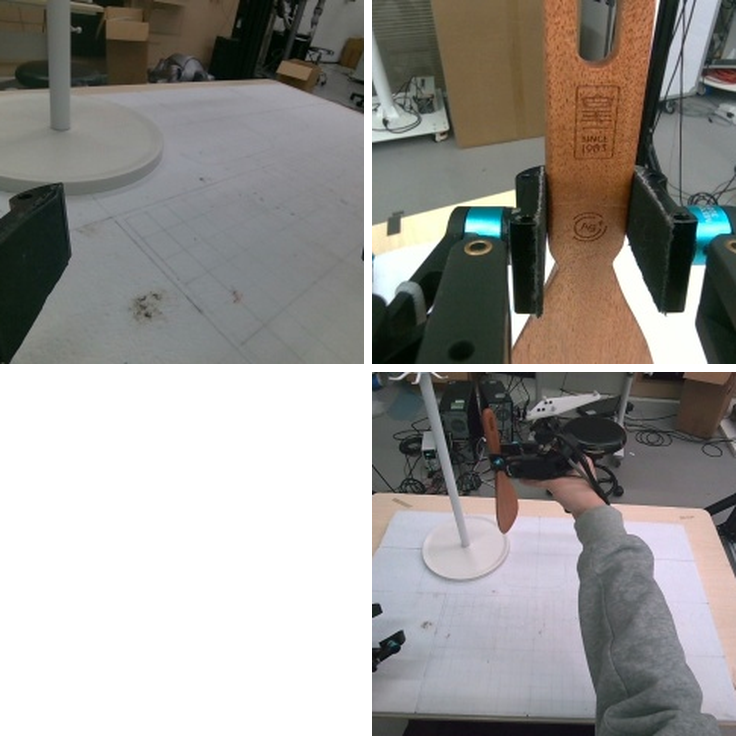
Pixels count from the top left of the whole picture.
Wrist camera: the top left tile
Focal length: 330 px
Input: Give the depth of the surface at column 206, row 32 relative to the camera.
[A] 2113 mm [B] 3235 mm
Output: B
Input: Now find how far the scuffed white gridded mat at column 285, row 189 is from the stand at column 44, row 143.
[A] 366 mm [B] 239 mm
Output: B
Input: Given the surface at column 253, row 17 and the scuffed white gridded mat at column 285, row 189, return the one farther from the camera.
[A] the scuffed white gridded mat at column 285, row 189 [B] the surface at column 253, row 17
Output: B
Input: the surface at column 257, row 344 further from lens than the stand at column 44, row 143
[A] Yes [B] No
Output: B
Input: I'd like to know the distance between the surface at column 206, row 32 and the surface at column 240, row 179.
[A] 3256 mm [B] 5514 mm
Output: A
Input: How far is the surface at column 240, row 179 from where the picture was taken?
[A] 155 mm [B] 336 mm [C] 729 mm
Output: B
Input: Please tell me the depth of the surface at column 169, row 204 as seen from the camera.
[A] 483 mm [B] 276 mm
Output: B
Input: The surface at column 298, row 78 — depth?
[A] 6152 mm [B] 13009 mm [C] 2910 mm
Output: C
